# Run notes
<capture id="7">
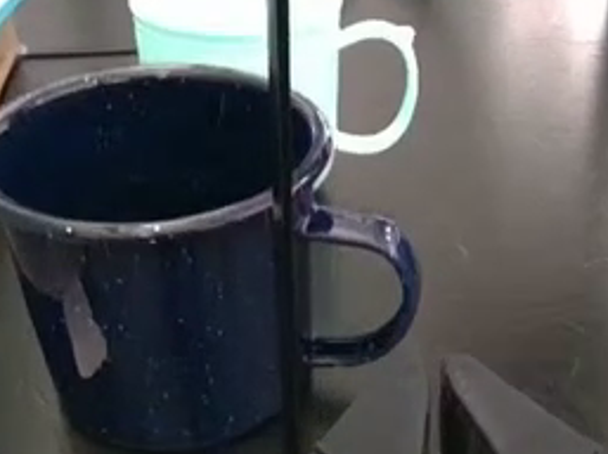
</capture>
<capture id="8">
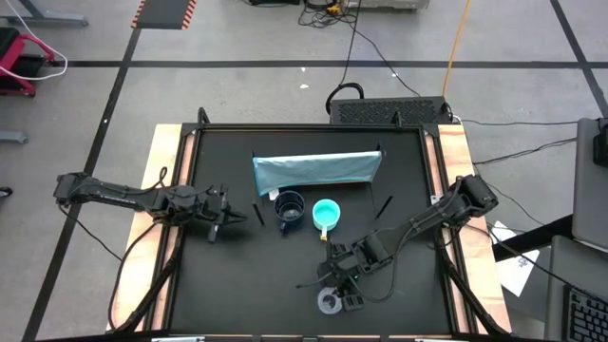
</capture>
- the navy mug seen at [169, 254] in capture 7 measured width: 0.090 m
